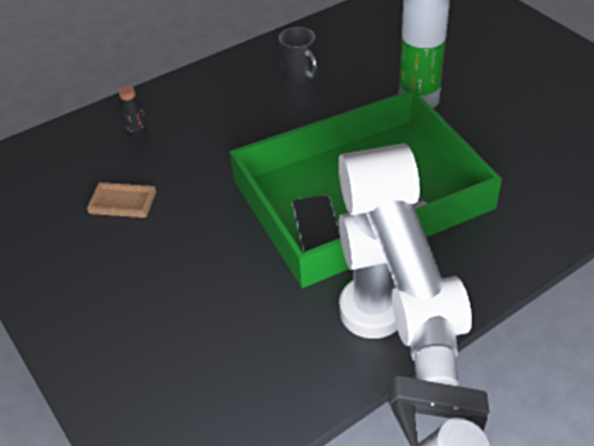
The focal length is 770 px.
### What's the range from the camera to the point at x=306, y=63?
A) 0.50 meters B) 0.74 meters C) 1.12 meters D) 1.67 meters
D

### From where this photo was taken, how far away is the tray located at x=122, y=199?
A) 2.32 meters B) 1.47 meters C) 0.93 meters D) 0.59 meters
B

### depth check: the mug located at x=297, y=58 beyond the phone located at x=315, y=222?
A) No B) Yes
B

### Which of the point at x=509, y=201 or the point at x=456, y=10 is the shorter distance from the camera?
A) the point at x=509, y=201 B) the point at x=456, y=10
A

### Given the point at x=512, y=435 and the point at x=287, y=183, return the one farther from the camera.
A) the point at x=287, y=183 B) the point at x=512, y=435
B

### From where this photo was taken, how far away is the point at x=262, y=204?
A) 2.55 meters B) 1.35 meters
B

